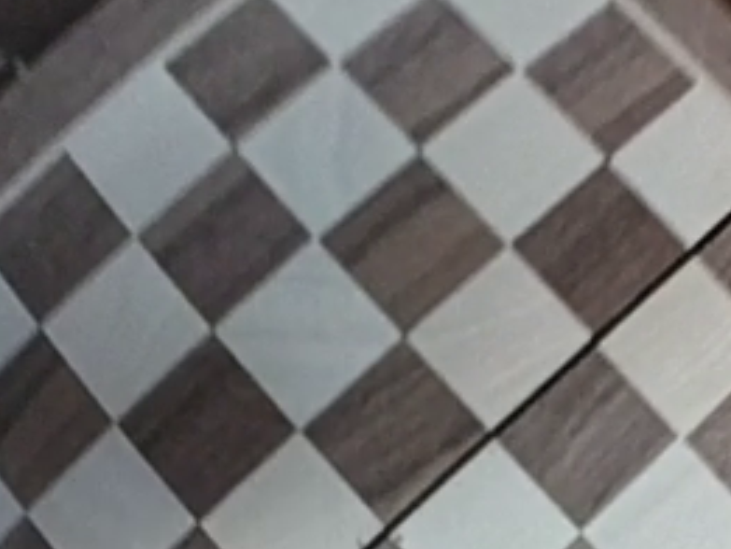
Along the viewing direction, how far away is the spot at <502, 172>? Round it.
Somewhere near 21 centimetres.

Estimate the camera's range to the spot at <82, 12>. Round it.
26 centimetres from the camera.

Kindly provide the distance between the spot at <172, 443> and the spot at <82, 12>. Round it.
Around 13 centimetres.

Need to know if the spot at <303, 138> is further from the camera than the spot at <7, 74>. Reply YES or NO.
NO

Between the spot at <7, 74> and the spot at <502, 172>, how far is it? Round it.
~14 centimetres

Where along the depth axis is the spot at <172, 443>, counting from the camera? Round it.
Looks like 21 centimetres.

